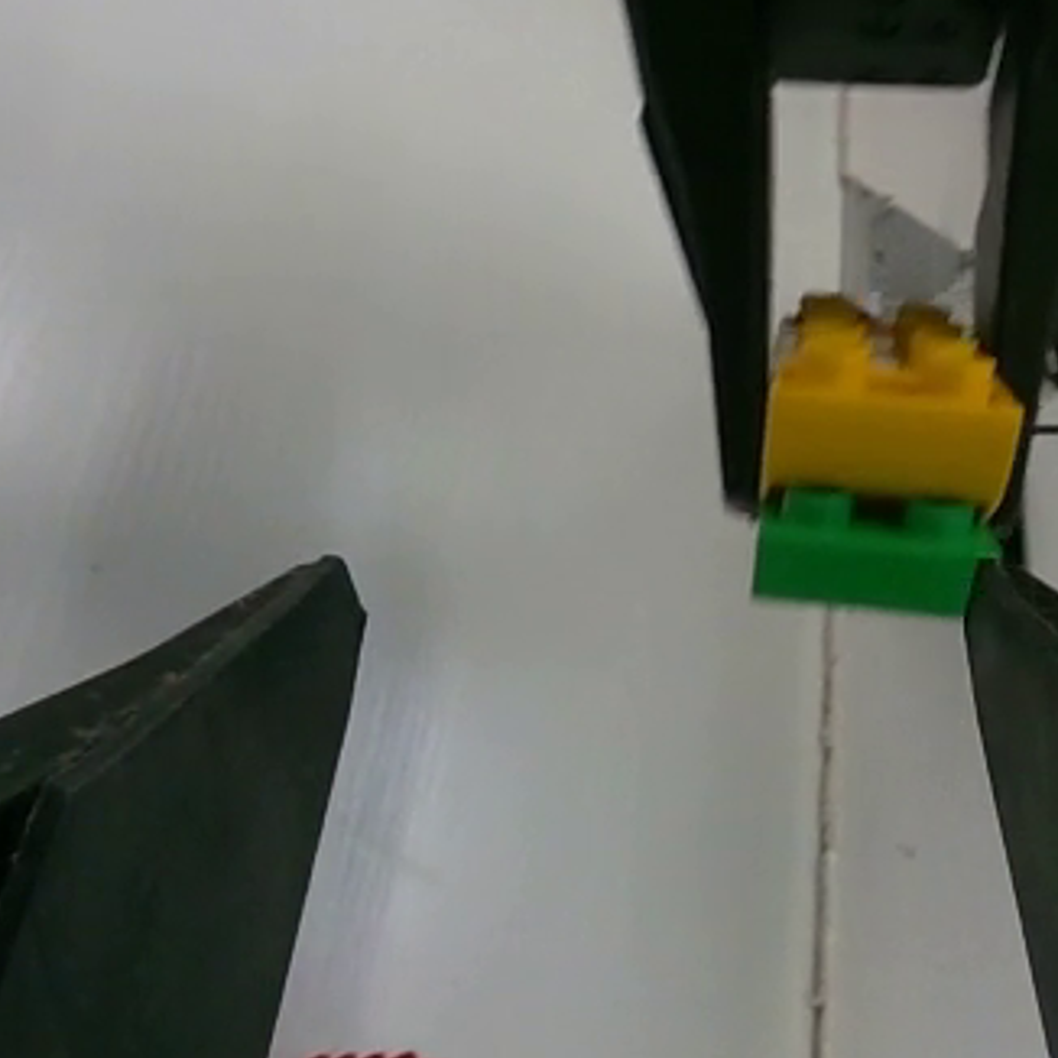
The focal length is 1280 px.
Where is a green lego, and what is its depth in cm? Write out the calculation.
Pixel: (835, 556)
Edges: (757, 539), (979, 563)
Span in the image = sqrt((979 - 757)**2 + (563 - 539)**2) = 223 px
Physical span ~ 2.9 cm
Depth = focal length * physical span / span in the image = 1280 * 2.9 / 223 = 16.6 cm
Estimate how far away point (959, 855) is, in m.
0.52
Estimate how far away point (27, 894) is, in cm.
7.9
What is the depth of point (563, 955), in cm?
39.4
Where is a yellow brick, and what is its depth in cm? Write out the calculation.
Pixel: (900, 410)
Edges: (772, 390), (1021, 412)
Span in the image = sqrt((1021 - 772)**2 + (412 - 390)**2) = 250 px
Physical span ~ 3.2 cm
Depth = focal length * physical span / span in the image = 1280 * 3.2 / 250 = 16.4 cm
